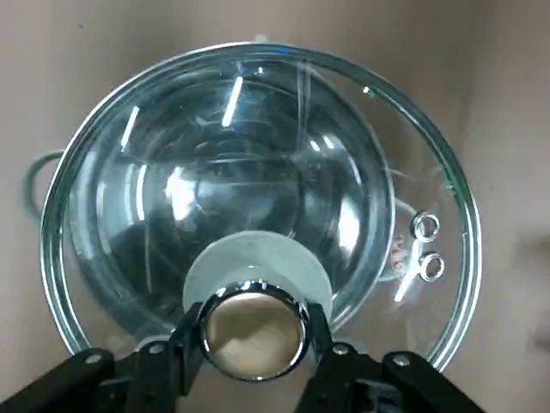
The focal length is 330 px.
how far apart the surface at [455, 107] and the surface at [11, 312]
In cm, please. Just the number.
55.8
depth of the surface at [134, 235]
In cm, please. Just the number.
25.1
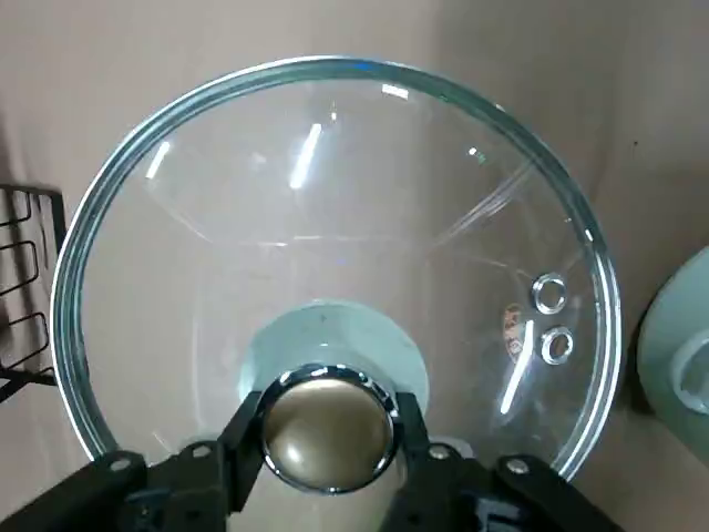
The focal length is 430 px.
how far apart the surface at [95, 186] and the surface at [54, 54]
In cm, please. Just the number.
31.2
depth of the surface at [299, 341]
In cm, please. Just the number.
15.2
